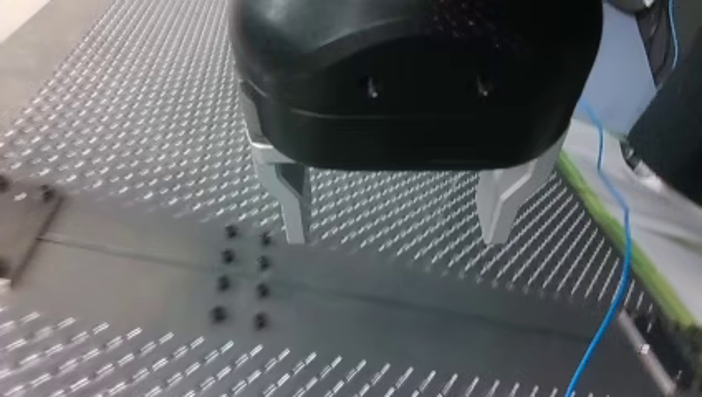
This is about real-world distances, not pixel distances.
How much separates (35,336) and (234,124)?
32.7 cm

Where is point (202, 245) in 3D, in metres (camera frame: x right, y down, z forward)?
(-0.125, 0.025, 0.408)

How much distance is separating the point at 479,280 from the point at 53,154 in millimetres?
409

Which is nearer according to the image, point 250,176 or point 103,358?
point 103,358

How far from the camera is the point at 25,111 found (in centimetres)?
45.2

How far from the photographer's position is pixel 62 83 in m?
0.51

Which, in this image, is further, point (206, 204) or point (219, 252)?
point (206, 204)

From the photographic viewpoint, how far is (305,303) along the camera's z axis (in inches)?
15.83

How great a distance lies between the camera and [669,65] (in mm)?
1374

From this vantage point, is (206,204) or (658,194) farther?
(658,194)

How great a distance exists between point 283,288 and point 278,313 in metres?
0.03

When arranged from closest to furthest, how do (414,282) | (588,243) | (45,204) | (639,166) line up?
1. (45,204)
2. (414,282)
3. (588,243)
4. (639,166)

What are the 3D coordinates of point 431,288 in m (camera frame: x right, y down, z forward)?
(0.071, 0.071, 0.478)

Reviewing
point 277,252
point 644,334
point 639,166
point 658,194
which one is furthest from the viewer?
point 639,166

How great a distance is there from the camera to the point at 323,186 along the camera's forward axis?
1.783 feet

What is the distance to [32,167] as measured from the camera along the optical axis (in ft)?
1.32

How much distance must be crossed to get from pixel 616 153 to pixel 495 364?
865 millimetres

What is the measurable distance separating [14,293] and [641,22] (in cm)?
168.2

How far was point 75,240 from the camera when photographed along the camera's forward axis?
365mm

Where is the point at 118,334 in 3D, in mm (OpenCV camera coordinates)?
(-152, 77, 321)

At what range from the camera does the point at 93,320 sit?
1.057 feet

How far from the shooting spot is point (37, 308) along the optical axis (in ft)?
1.03

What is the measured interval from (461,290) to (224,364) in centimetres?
25.1
